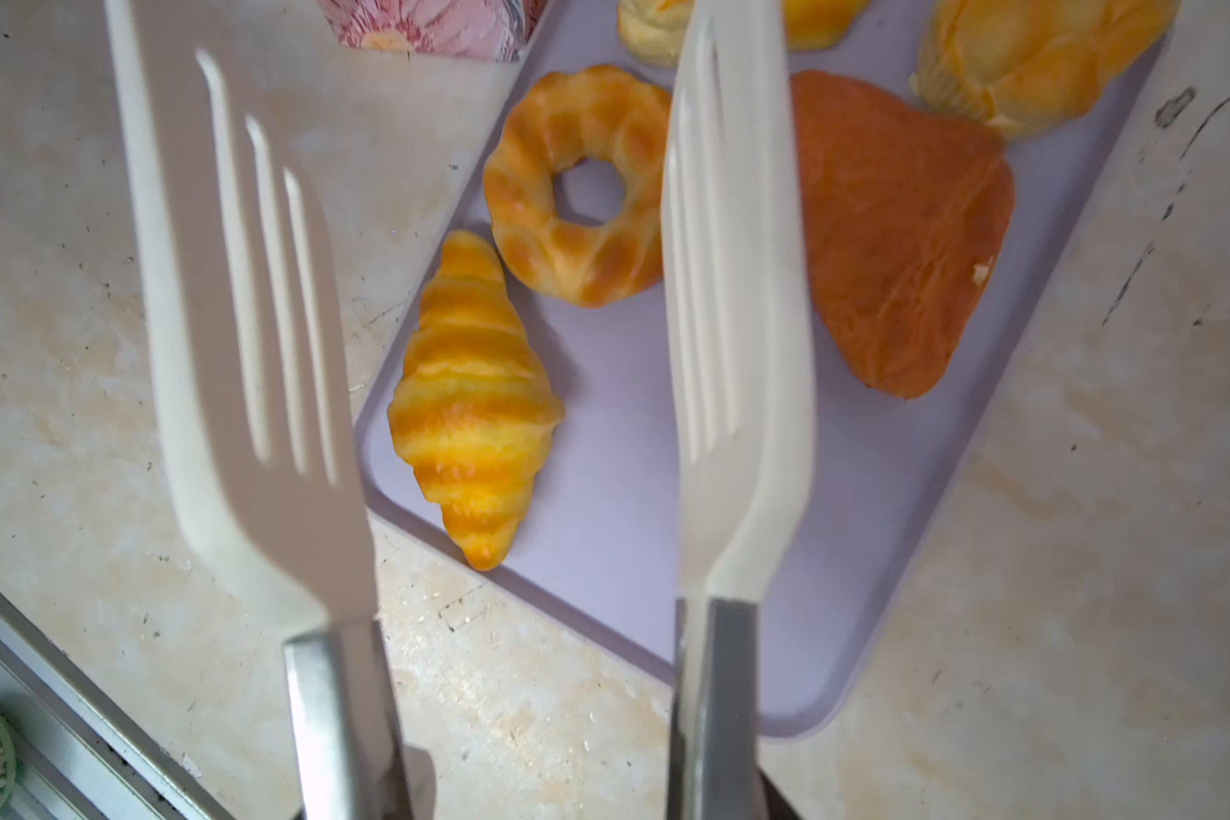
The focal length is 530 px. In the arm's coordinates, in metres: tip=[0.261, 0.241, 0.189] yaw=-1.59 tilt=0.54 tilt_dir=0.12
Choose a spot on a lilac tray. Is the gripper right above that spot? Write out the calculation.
Lilac tray: at (591, 562)
Going straight down, the gripper lands at: (559, 590)
Gap right in the picture ≈ 0.017 m
Gap up in the picture ≈ 0.013 m
Picture right, in the arm's axes = (cos(yaw), sin(yaw)) = (cos(-1.59), sin(-1.59)) = (-0.019, -1.000)
Picture up, in the arm's axes = (-sin(yaw), cos(yaw)) = (1.000, -0.019)
Move = gap right × picture right + gap up × picture up = 0.017 × (-0.019, -1.000) + 0.013 × (1.000, -0.019) = (0.013, -0.017) m
Target = tip + move = (0.261, 0.241) + (0.013, -0.017) = (0.274, 0.224) m
Length of the move = √(0.013² + (-0.017)²) = 0.021 m
Lined up (within 0.02 m)? 0.021 ≥ 0.02, so no
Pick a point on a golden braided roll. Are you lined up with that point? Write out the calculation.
Golden braided roll: at (597, 112)
Going straight down, the gripper lands at: (559, 590)
Gap right in the picture ≈ 0.020 m
Gap up in the picture ≈ 0.212 m
Picture right, in the arm's axes = (cos(yaw), sin(yaw)) = (cos(-1.59), sin(-1.59)) = (-0.019, -1.000)
Picture up, in the arm's axes = (-sin(yaw), cos(yaw)) = (1.000, -0.019)
Move = gap right × picture right + gap up × picture up = 0.020 × (-0.019, -1.000) + 0.212 × (1.000, -0.019) = (0.212, -0.024) m
Target = tip + move = (0.261, 0.241) + (0.212, -0.024) = (0.473, 0.217) m
Length of the move = √(0.212² + (-0.024)²) = 0.213 m
Lined up (within 0.02 m)? 0.213 ≥ 0.02, so no
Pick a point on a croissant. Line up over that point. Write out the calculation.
Croissant: at (476, 412)
Going straight down, the gripper lands at: (559, 590)
Gap right in the picture ≈ -0.032 m
Gap up in the picture ≈ 0.077 m
Picture right, in the arm's axes = (cos(yaw), sin(yaw)) = (cos(-1.59), sin(-1.59)) = (-0.019, -1.000)
Picture up, in the arm's axes = (-sin(yaw), cos(yaw)) = (1.000, -0.019)
Move = gap right × picture right + gap up × picture up = -0.032 × (-0.019, -1.000) + 0.077 × (1.000, -0.019) = (0.078, 0.031) m
Target = tip + move = (0.261, 0.241) + (0.078, 0.031) = (0.339, 0.272) m
Length of the move = √(0.078² + 0.031²) = 0.084 m
Lined up before the move (within 0.02 m)? 0.084 ≥ 0.02, so no
